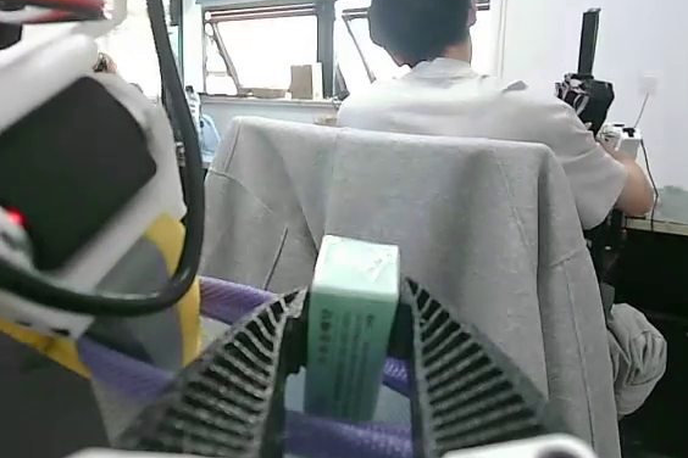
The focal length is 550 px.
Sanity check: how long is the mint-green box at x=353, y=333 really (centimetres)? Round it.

5 cm

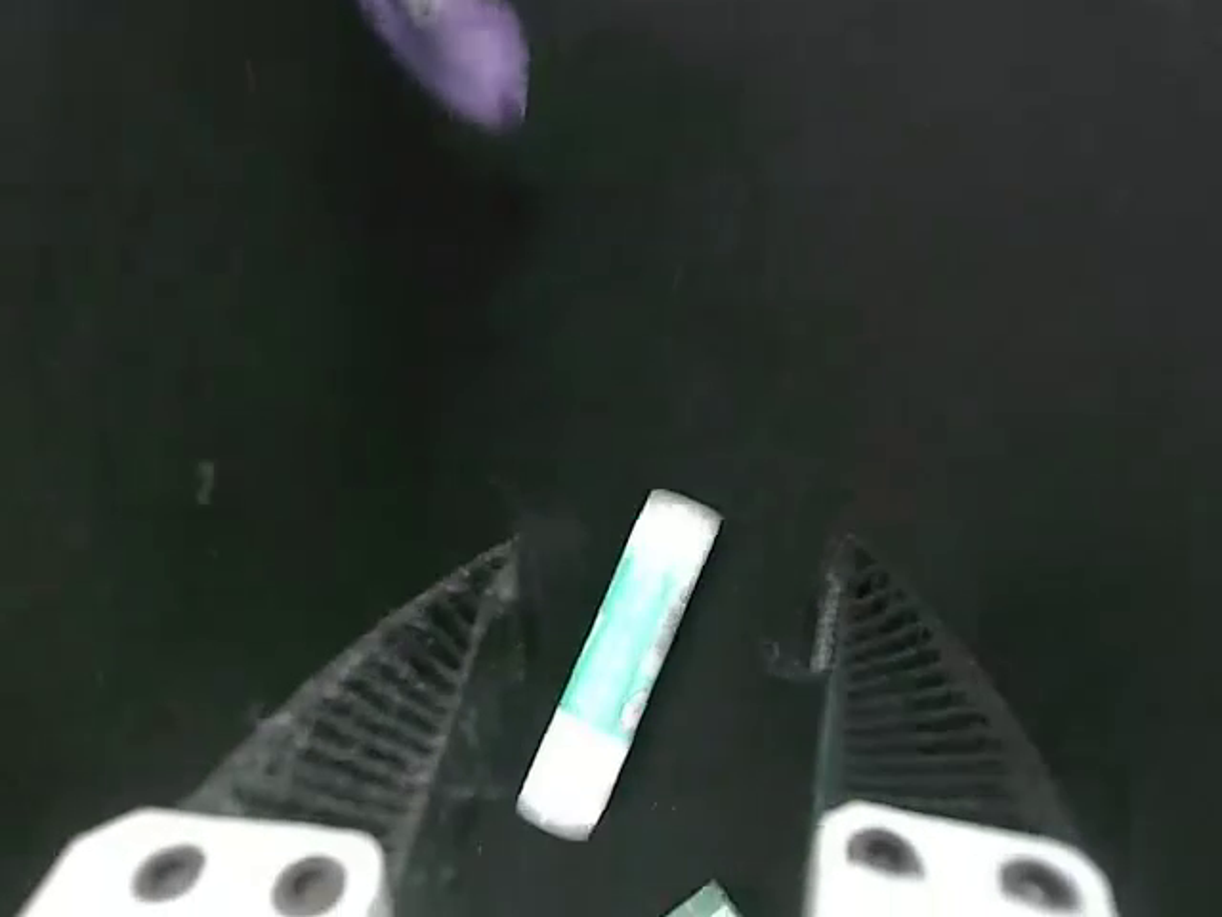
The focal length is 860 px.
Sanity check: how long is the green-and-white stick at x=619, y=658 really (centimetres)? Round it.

9 cm

